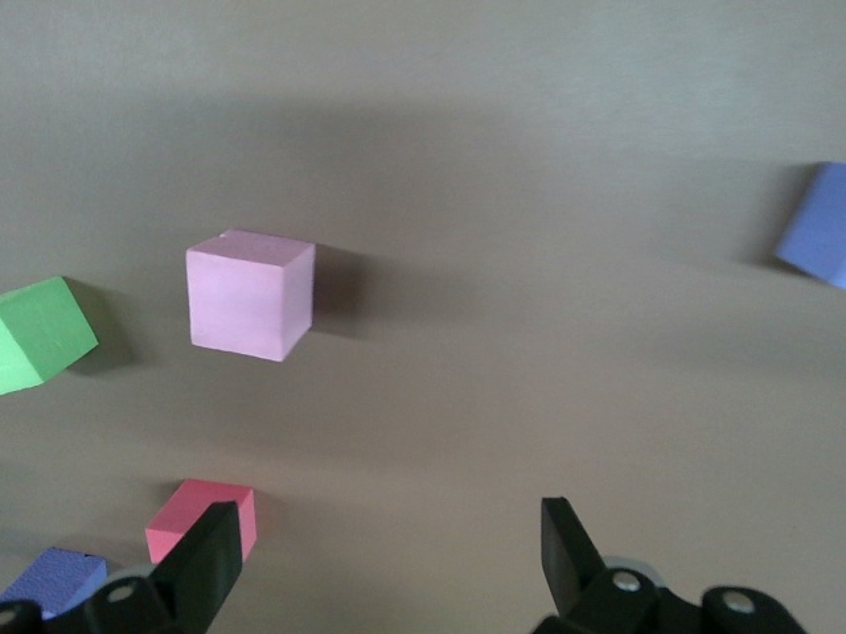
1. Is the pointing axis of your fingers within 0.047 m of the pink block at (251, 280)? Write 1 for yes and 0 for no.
0
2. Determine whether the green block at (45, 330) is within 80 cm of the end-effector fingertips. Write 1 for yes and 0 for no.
1
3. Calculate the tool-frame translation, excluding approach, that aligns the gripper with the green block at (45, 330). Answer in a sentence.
To center the green block at (45, 330) on the tool axis, the gripper moves 25.6 cm left and 2.9 cm up.
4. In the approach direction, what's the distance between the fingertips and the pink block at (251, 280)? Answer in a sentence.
Projected onto the approach axis, the distance from the fingertips to the pink block at (251, 280) comes to 14.5 cm.
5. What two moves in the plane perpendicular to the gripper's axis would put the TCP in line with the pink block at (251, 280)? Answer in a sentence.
Aligning the claw with the pink block at (251, 280) in the end effector's frame takes 9.0 cm left and 6.6 cm up.
